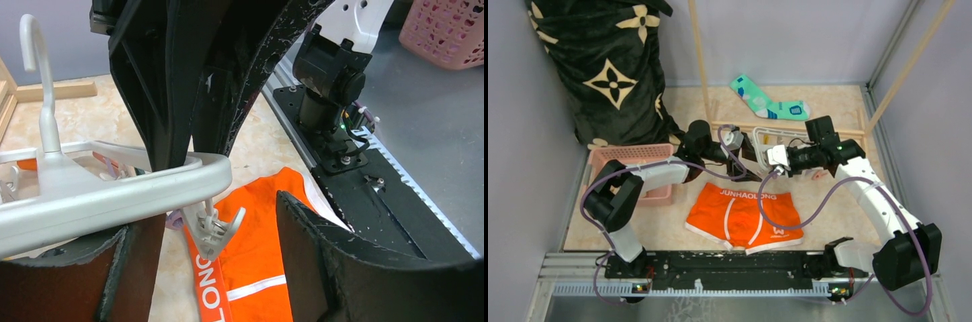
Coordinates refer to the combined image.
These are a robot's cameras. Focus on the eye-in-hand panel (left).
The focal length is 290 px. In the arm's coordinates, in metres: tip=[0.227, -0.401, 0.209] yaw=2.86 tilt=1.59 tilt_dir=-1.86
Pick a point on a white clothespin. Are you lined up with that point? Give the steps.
White clothespin: at (209, 235)
Going straight down, the gripper lands at: (219, 198)
Offset right in the picture ≈ -0.006 m
Offset up in the picture ≈ -0.015 m
Picture right, in the arm's axes = (cos(yaw), sin(yaw)) = (cos(2.86), sin(2.86)) = (-0.961, 0.278)
Picture up, in the arm's axes = (-sin(yaw), cos(yaw)) = (-0.278, -0.961)
Move = offset right · picture right + offset up · picture up = -0.006 · (-0.961, 0.278) + (-0.015) · (-0.278, -0.961) = (0.010, 0.013) m
New position = tip + move = (0.227, -0.401) + (0.010, 0.013) = (0.237, -0.388) m
Length of the move = √(0.010² + 0.013²) = 0.016 m
Lined up (within 0.02 m)? 0.016 < 0.02, so yes
